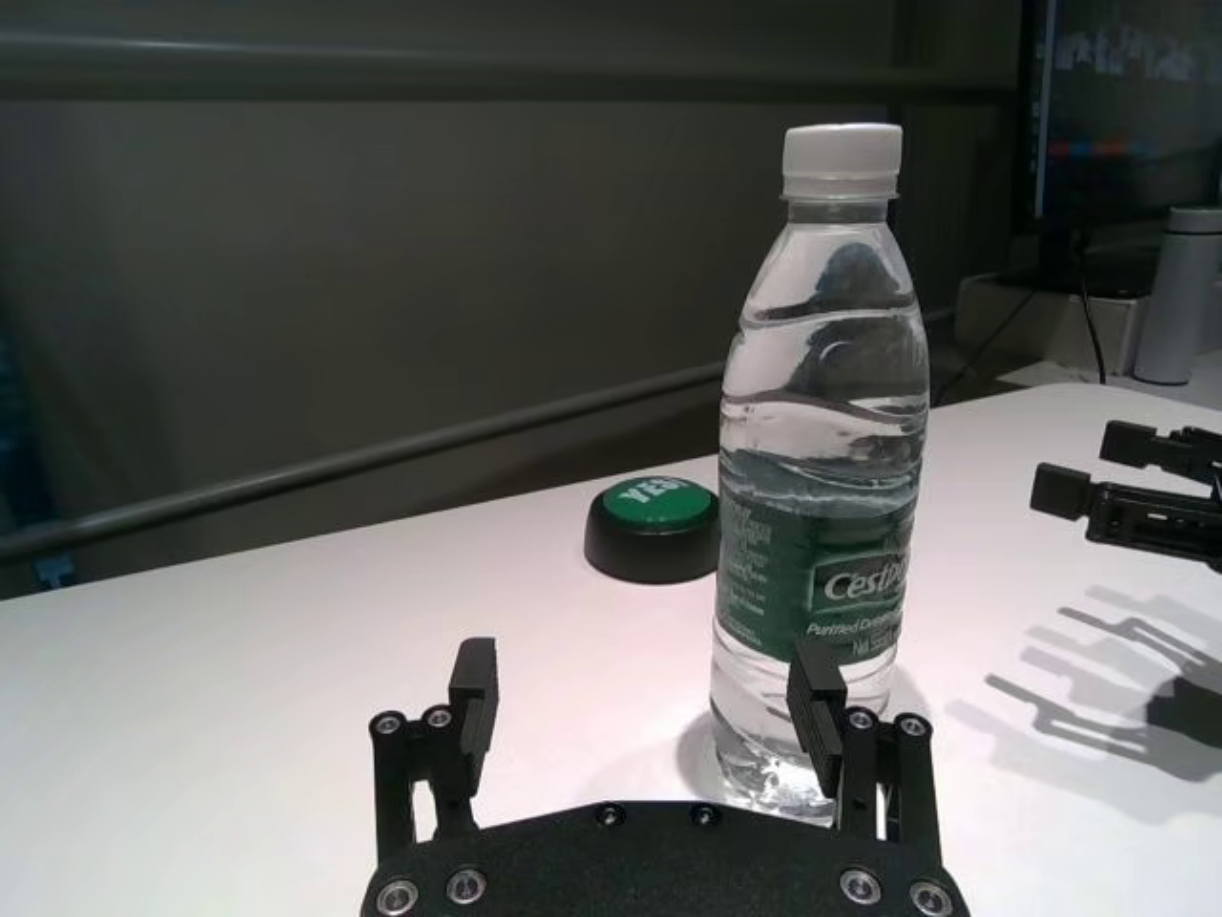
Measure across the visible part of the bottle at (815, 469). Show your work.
True span ~ 6.1 cm
Opposite edges: (718, 466), (920, 474)
Span in the image = sqrt((920 - 718)**2 + (474 - 466)**2) = 202 px
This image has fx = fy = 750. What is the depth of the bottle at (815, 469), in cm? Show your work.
Distance = focal length * true span / span in the image = 750 * 6.1 / 202 = 22.6 cm
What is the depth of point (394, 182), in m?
0.867
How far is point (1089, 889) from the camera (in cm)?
23.3
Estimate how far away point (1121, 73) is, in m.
0.992
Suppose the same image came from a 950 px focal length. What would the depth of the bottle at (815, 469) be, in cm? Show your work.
Distance = focal length * true span / span in the image = 950 * 6.1 / 202 = 28.7 cm
